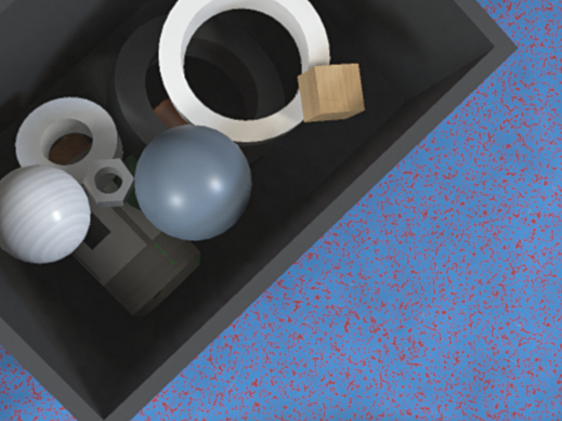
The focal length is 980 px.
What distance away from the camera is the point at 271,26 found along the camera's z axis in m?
0.728

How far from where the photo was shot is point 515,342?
74.3 centimetres

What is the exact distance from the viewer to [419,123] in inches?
20.30

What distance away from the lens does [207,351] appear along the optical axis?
2.364ft

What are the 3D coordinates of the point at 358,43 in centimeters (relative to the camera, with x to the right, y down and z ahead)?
(5.7, -12.2, 72.1)

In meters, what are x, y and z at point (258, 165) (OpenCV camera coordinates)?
(-0.017, -0.033, 0.725)

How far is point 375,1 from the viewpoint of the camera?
24.49 inches

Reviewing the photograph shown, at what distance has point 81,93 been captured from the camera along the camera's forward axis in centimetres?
71.4

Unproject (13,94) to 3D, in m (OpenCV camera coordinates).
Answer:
(-0.172, -0.075, 0.647)

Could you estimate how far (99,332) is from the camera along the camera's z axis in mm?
711

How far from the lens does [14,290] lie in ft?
1.906

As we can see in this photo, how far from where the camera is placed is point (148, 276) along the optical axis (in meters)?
0.652
